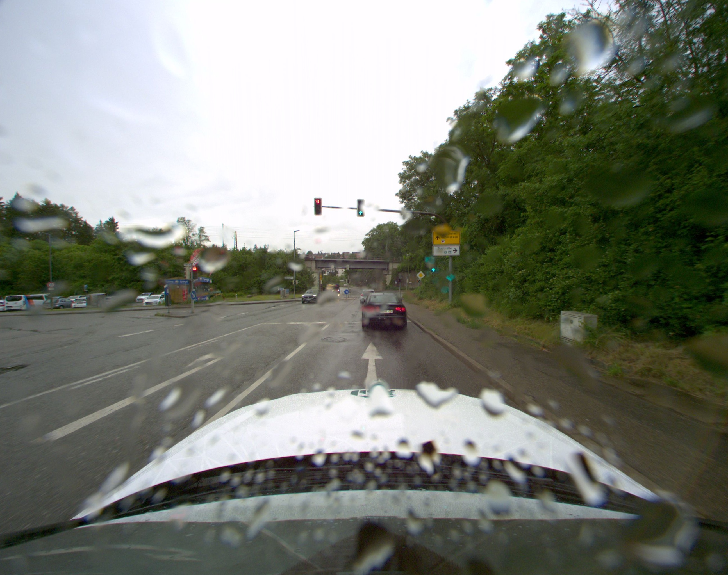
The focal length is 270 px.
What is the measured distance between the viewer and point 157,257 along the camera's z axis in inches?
1972

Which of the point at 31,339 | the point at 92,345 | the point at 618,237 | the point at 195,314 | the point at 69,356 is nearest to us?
the point at 618,237

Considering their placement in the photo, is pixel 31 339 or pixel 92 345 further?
pixel 31 339

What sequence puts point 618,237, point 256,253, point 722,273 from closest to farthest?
point 722,273, point 618,237, point 256,253

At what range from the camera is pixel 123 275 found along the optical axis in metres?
46.7

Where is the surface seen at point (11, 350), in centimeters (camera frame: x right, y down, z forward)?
(-1015, 180, 772)

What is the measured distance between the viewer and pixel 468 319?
11.4m

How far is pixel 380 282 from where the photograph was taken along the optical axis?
78.8 metres

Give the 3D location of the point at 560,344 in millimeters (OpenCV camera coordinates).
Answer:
(4473, 1346, 6369)

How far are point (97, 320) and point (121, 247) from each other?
5276 cm

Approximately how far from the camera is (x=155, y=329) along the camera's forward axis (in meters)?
11.3

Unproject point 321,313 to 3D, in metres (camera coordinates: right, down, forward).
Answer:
(-3.01, 1.72, 17.24)

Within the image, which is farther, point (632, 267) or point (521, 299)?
point (521, 299)

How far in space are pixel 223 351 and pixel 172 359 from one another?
1.05 metres

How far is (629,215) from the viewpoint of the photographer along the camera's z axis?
5.49 m

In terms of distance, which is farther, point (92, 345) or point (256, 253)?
point (256, 253)

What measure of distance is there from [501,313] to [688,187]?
6812 millimetres

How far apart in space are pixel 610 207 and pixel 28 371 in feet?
40.9

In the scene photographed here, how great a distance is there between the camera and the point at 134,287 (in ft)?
155

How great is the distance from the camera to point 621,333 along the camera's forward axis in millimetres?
5628

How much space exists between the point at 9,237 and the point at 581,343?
134m

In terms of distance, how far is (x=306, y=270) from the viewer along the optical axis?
6234cm

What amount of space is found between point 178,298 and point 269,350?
93.0 feet
